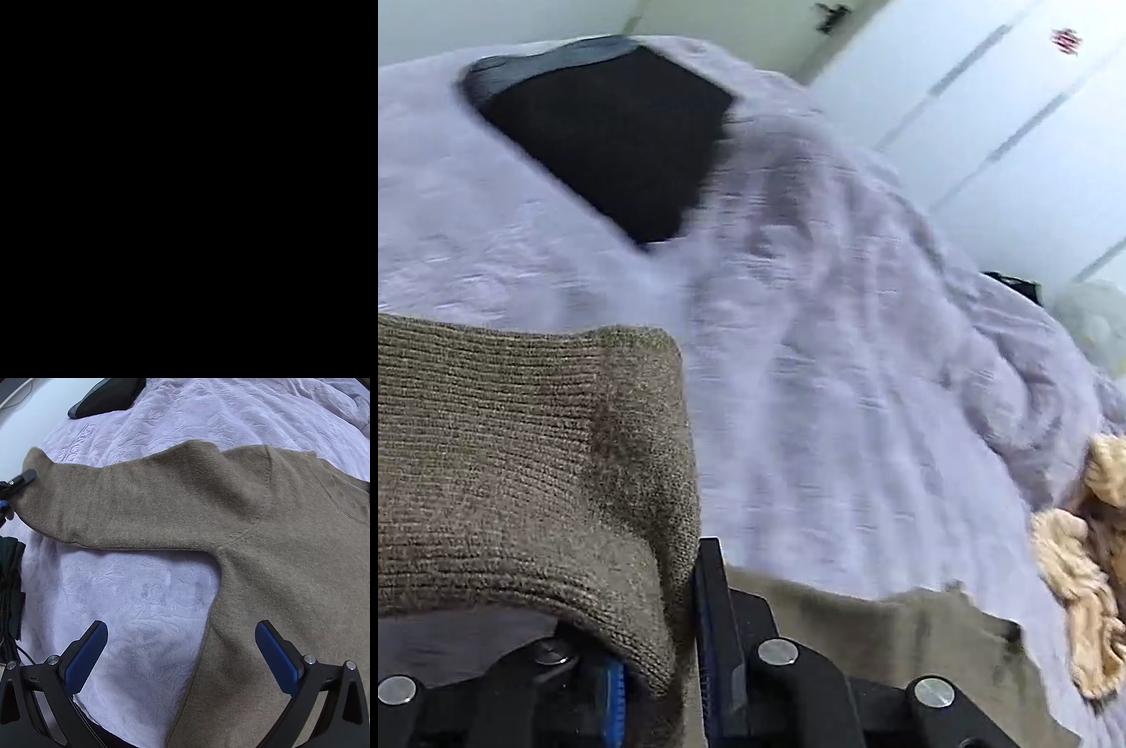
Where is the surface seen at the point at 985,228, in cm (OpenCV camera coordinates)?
(106.1, -66.1, 202.2)

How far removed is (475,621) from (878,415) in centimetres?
37.8

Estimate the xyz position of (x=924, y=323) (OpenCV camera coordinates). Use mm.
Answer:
(211, -64, 585)

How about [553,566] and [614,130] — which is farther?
[614,130]

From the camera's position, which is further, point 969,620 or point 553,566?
point 969,620

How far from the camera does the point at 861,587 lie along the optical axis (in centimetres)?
31.4

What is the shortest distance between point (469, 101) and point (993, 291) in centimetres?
97.3

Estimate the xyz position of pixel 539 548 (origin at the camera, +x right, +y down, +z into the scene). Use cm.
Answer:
(-3.6, 3.0, 7.7)

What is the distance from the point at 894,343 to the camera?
55.6cm

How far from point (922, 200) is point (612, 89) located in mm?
1926

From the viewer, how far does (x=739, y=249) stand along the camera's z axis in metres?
0.398

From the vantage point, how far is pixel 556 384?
0.111 metres

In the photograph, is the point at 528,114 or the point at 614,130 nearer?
the point at 528,114

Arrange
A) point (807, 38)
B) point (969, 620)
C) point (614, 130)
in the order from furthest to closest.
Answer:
point (807, 38), point (969, 620), point (614, 130)

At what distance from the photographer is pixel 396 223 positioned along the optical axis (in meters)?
0.198

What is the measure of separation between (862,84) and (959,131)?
1.421 feet

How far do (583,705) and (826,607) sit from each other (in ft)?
0.762

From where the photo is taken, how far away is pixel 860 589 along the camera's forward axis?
31.2 cm

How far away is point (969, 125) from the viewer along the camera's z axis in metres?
1.739

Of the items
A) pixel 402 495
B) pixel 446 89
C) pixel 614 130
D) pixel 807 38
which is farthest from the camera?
pixel 807 38

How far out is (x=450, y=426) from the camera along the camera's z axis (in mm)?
94

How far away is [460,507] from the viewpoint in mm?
77

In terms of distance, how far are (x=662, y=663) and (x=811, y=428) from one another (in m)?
0.279
